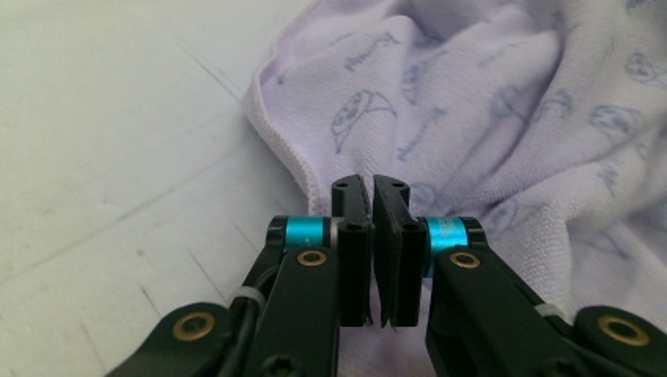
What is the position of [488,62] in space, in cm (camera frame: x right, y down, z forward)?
(8.1, -6.5, 17.6)

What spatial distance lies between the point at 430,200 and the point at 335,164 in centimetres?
4.3

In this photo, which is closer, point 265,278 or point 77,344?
point 265,278

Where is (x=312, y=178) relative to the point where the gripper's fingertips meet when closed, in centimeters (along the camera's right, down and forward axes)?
(-1.8, -1.0, 1.9)

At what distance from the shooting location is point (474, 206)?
143 millimetres

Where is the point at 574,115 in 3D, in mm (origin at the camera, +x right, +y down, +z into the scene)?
(112, -33, 156)

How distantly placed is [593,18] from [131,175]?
24.5 centimetres

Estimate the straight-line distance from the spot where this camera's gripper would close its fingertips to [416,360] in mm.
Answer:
55

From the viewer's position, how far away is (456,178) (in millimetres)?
149

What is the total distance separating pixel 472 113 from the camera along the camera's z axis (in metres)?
0.160

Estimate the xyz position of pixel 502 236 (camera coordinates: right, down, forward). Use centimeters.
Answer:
(5.9, 1.7, 11.8)

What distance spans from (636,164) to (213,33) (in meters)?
0.233

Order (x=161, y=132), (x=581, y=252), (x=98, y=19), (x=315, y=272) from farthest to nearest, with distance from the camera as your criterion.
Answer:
(x=98, y=19), (x=161, y=132), (x=581, y=252), (x=315, y=272)

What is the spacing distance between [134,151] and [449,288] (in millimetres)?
146

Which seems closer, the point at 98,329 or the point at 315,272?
the point at 315,272

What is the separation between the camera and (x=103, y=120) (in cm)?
16.2

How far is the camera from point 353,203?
0.092 m

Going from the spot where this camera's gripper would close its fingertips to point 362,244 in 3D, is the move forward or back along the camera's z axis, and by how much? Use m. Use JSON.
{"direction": "back", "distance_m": 0.032}

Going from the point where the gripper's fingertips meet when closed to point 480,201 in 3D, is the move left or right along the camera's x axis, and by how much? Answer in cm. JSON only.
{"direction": "right", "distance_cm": 5.2}

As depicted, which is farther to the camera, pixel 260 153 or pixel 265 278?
pixel 260 153

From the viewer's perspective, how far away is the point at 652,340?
0.172ft

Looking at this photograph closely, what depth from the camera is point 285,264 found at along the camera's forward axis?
0.230ft

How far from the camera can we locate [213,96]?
0.589 ft

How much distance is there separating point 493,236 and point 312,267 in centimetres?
8.2

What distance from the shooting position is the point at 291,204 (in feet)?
0.456

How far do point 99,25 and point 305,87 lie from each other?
0.141 metres

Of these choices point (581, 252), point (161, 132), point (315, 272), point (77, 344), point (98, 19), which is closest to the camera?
point (315, 272)
